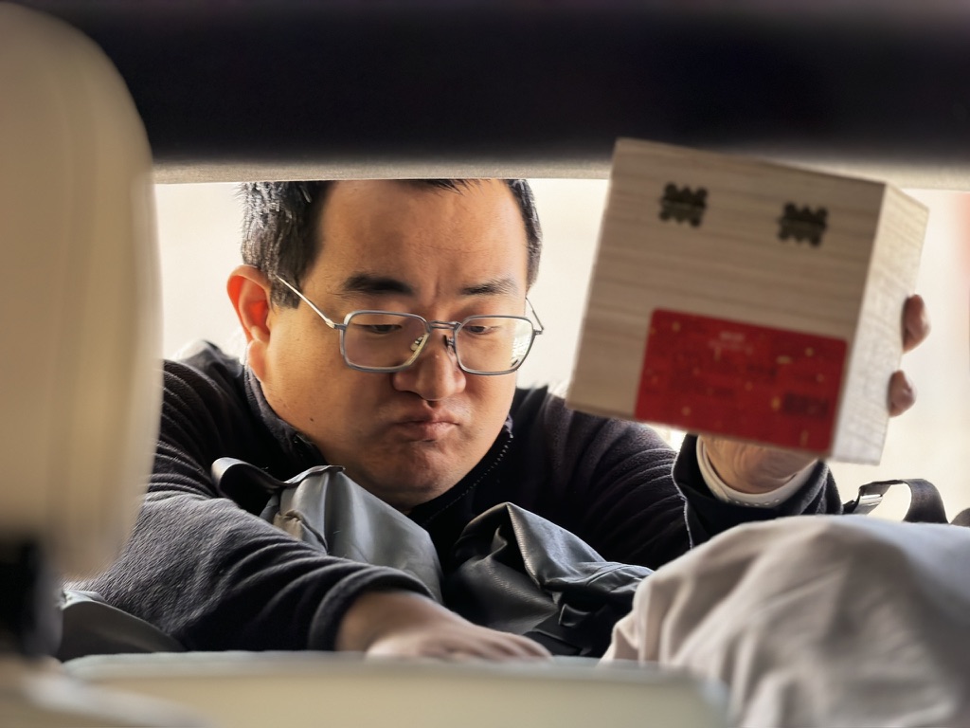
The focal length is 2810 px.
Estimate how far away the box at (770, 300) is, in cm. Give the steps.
Endpoints: (588, 289), (903, 351)
Real span ≈ 18.6 cm
Span in the image = √((903 − 588)² + (351 − 289)²) = 321 px
Depth = focal length × real span / span in the image = 2810 × 18.6 / 321 = 162.8 cm
